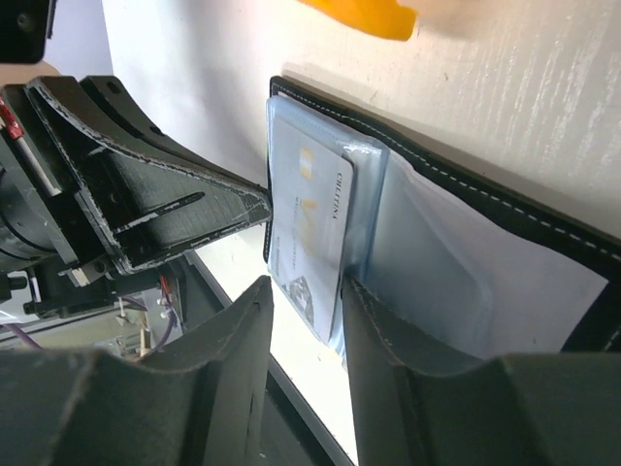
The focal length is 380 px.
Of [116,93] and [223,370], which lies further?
[116,93]

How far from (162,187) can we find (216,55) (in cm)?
11.2

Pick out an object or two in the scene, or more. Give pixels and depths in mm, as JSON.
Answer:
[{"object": "credit cards", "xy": [310, 214], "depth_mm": 157}]

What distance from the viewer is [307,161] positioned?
5.91 inches

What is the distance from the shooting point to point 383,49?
0.125 metres

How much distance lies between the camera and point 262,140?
220 mm

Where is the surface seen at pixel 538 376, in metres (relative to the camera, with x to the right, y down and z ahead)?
(0.020, 0.012, 0.032)

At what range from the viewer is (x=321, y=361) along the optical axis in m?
0.207

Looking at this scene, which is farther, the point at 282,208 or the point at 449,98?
the point at 282,208

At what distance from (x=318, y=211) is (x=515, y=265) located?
0.253ft

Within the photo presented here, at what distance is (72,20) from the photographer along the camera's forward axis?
58.1 centimetres

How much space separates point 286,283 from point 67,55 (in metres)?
0.647

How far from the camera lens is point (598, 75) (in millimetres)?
77

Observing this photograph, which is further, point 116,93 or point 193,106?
point 193,106

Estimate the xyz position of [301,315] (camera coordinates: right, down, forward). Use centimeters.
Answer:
(-0.4, 4.2, 19.1)

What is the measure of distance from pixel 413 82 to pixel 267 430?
26.3 centimetres

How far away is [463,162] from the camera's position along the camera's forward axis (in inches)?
4.22

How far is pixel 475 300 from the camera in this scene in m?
0.103
